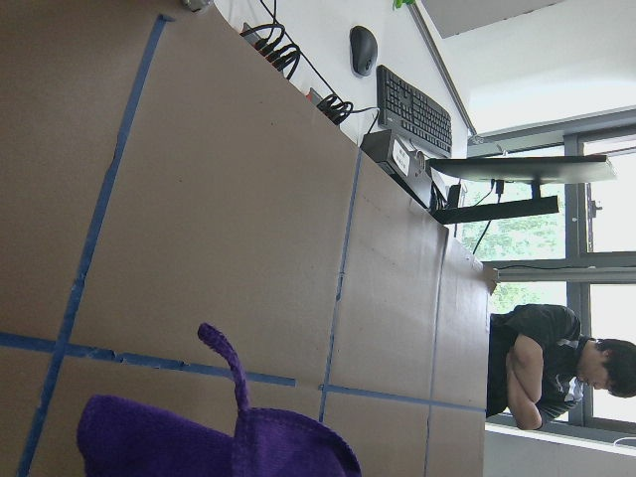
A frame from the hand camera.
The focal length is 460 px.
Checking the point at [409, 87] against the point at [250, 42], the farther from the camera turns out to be the point at [409, 87].
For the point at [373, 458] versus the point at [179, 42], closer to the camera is the point at [179, 42].
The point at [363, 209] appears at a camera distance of 31.5 inches.
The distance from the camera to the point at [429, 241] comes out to 40.6 inches.
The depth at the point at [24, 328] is 14.3 inches.
